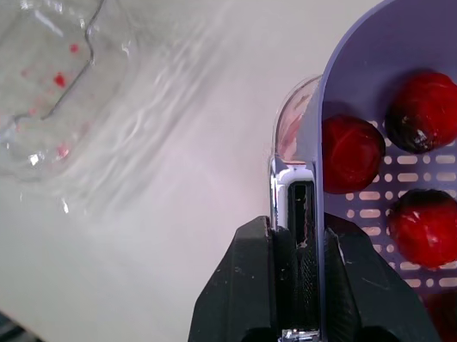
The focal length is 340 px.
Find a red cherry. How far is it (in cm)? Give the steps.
Location: (426, 227)
Edge pixels: (426, 190), (426, 267)
Span in pixels = 267 - 190 = 77 px
Physical span: about 2.9 cm
Depth = focal length * physical span / span in pixels = 340 * 2.9 / 77 = 12.8 cm
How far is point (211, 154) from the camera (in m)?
0.247
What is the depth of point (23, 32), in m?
0.265
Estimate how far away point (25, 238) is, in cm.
23.9
